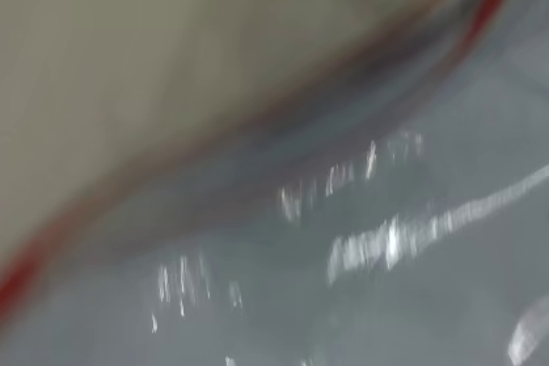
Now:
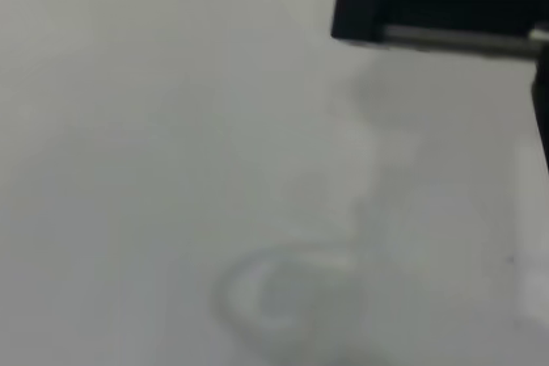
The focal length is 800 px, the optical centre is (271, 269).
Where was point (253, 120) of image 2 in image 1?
out of view
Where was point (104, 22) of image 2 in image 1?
out of view
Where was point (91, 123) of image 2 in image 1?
out of view
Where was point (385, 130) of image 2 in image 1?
out of view
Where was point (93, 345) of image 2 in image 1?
[1, 54]
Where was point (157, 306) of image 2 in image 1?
[63, 22]
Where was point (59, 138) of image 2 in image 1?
out of view
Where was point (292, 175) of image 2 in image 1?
out of view
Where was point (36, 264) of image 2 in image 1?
out of view
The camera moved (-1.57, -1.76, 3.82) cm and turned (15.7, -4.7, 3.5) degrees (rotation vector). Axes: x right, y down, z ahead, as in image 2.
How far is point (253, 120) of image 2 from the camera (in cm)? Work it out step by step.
In image 1: out of view, so can't triangulate
Depth: about 36.8 cm
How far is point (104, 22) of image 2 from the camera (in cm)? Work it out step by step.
In image 1: out of view, so can't triangulate
Depth: about 39.5 cm
